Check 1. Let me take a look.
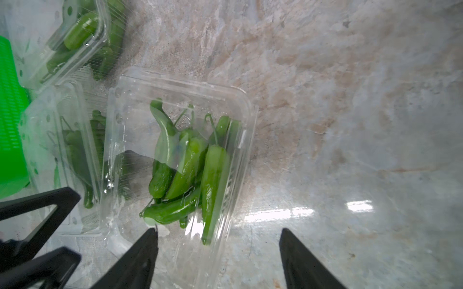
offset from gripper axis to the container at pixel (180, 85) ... left by 0.051 metres, then up by 0.060 metres
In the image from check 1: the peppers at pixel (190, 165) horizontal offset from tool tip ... left by 0.033 metres
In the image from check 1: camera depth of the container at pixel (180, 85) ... 0.198 metres
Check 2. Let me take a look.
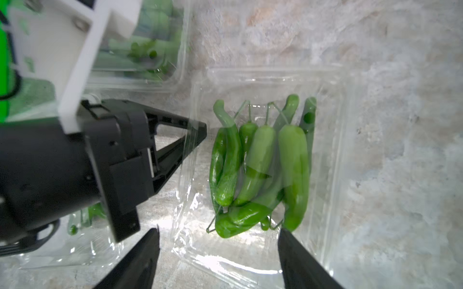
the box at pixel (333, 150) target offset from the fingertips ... right by 0.125 metres, then up by 0.001 metres, then forward by 0.099 metres
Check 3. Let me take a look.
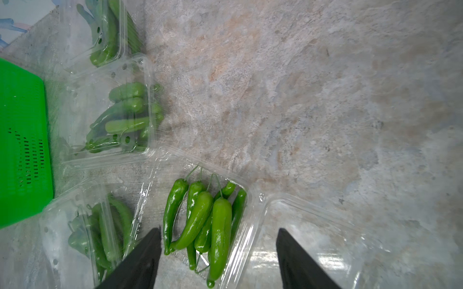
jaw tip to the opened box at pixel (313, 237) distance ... 0.145 metres
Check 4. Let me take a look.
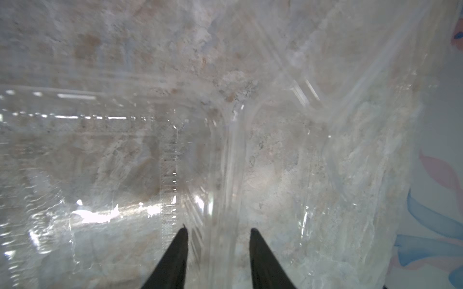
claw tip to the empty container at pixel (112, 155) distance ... 0.086 metres
